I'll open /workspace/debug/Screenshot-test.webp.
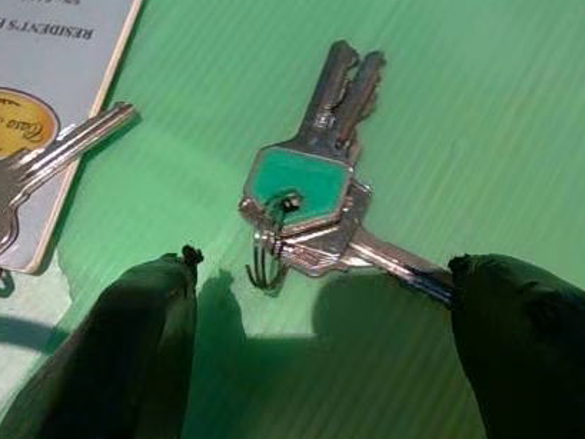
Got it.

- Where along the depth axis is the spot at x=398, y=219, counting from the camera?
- Estimated at 124 mm.
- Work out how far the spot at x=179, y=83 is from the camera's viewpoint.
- Roughly 141 mm.
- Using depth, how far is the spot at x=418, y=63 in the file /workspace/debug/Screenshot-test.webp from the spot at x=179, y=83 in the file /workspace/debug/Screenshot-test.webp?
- Looks like 58 mm.
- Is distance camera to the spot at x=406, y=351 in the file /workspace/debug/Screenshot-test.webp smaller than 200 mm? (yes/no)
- yes
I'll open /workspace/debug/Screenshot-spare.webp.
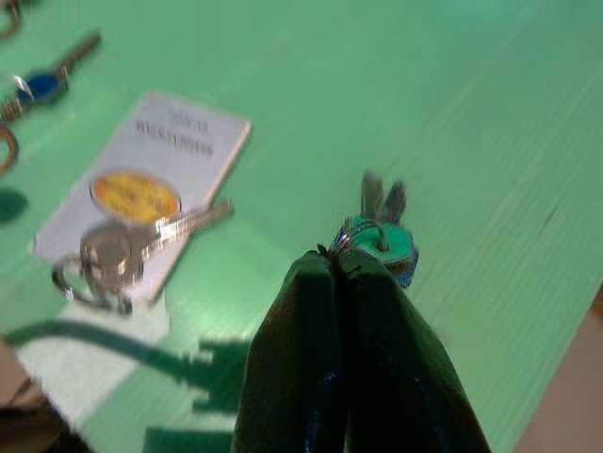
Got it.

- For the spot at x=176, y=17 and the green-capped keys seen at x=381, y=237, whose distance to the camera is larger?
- I think the spot at x=176, y=17.
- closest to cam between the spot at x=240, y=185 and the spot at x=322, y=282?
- The spot at x=322, y=282 sits closer.
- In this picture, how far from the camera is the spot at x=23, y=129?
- About 158 mm.
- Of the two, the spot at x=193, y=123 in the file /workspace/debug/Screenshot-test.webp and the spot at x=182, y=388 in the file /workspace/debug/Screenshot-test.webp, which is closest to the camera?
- Closer: the spot at x=182, y=388 in the file /workspace/debug/Screenshot-test.webp
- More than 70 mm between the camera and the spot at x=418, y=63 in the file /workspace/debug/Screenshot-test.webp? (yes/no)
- yes
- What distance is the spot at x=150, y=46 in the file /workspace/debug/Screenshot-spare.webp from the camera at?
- Roughly 176 mm from the viewpoint.
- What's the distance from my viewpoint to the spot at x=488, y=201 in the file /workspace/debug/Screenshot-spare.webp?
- The depth is 143 mm.
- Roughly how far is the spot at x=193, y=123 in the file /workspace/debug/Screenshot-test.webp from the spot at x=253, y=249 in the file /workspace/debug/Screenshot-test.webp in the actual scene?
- About 35 mm.
